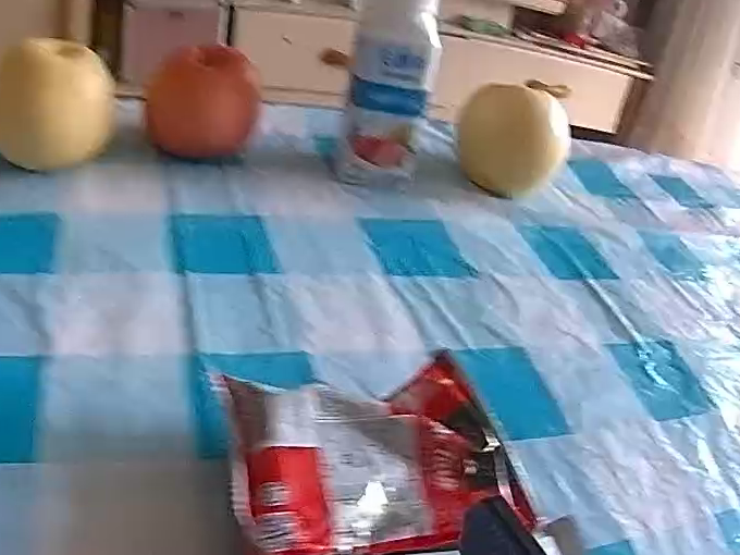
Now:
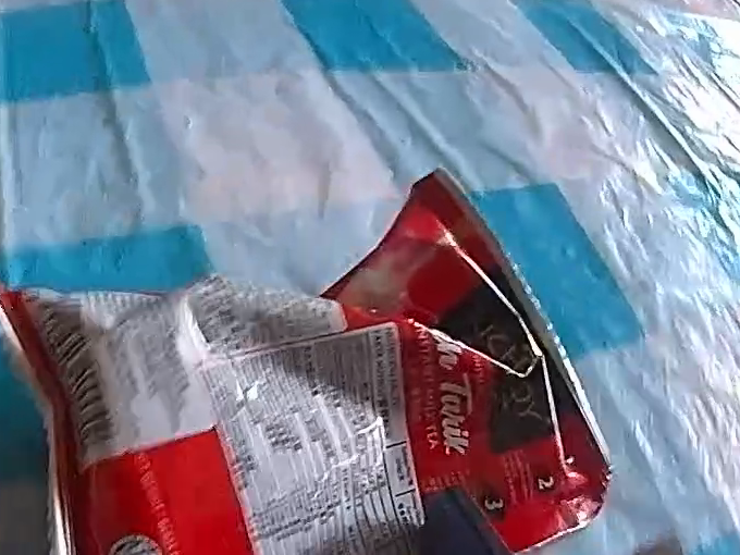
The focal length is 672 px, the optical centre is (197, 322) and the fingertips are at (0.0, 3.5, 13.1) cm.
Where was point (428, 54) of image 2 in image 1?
[452, 268]
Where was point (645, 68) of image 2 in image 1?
[611, 275]
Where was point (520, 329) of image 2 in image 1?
[483, 431]
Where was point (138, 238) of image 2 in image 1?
[277, 356]
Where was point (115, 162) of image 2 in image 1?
[262, 316]
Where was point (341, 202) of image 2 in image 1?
[390, 352]
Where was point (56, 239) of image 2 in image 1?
[230, 351]
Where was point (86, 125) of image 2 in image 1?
[244, 293]
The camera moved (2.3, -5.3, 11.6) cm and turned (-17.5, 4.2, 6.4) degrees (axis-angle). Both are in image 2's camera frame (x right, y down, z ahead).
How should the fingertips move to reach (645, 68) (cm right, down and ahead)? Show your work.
Match in image 1: (611, 275)
Lens distortion: too large to triangulate
Depth by eye ≈ 23.0 cm
Right of the camera ≈ 19.6 cm
Down from the camera ≈ -11.1 cm
From the fingertips = (right, down, depth) - fingertips = (19.6, -11.1, 23.0) - (0.0, 3.5, 13.1) = (19.6, -14.6, 9.9) cm
Would closing now pinch that exact spot? no
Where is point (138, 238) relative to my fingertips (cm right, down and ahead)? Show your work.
Match in image 1: (277, 356)
Lens distortion: small
Without the rotation = (277, 356) rotated by (17.5, -4.2, -6.4) degrees = (221, 141)
Disparity in y = 141 - 238 = -97 px
Pixels from centre = 141 - 322 = -181 px
Depth = (focal length * move down - pixels from centre * move ahead) / disparity = (672 * (-5.3) - (-181) * 11.6) / (-97) = (-3561.6 - (-2099.6)) / (-97) = -1462 / (-97) = 15.1 cm
Right of the camera = (x - centre x) * depth / focal length = (138 - 197) * 15.1 / 672 = -1.3 cm
Down from the camera = (y - centre y) * depth / focal length = (238 - 322) * 15.1 / 672 = -1.9 cm
From the fingertips = (right, down, depth) - fingertips = (-1.3, -1.9, 15.1) - (0.0, 3.5, 13.1) = (-1.3, -5.4, 2.0) cm
Would closing now pinch that exact spot? no
